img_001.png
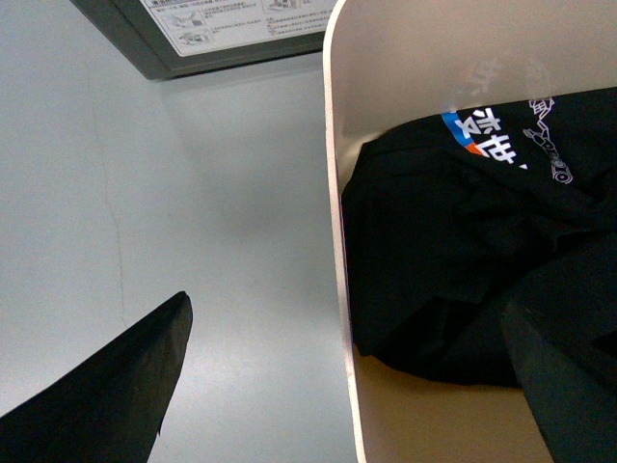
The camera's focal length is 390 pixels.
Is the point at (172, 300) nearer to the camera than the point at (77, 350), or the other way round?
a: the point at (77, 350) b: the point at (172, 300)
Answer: b
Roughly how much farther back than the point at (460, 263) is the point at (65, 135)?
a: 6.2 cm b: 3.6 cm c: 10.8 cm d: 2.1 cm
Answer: a
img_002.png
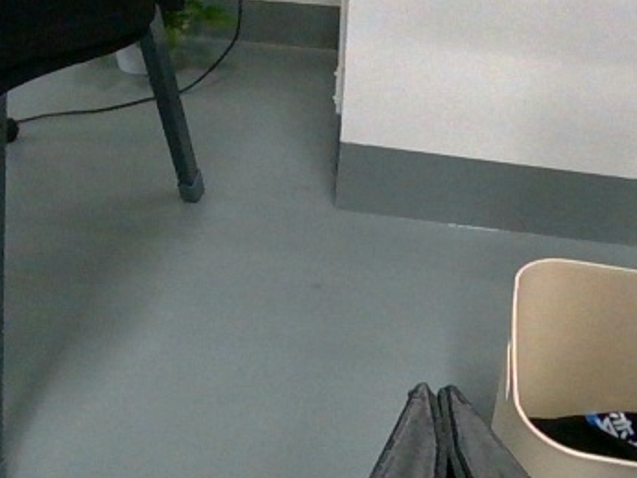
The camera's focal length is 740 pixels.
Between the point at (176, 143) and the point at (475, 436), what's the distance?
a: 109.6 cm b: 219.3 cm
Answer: a
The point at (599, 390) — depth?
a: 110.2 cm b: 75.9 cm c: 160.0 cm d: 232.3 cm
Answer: b
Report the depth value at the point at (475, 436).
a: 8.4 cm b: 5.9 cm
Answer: a
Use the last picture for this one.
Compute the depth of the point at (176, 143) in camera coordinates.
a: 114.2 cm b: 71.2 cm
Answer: a
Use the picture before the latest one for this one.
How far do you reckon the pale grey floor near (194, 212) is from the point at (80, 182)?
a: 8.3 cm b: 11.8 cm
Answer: b
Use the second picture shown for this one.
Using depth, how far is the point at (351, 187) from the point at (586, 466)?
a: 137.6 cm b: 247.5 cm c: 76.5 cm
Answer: c
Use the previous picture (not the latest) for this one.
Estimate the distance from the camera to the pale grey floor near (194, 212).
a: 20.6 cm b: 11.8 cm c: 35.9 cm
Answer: c
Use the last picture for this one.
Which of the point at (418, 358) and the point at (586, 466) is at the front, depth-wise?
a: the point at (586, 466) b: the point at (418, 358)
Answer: a
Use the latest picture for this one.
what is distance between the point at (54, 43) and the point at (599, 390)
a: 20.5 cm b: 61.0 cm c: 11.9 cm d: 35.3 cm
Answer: b
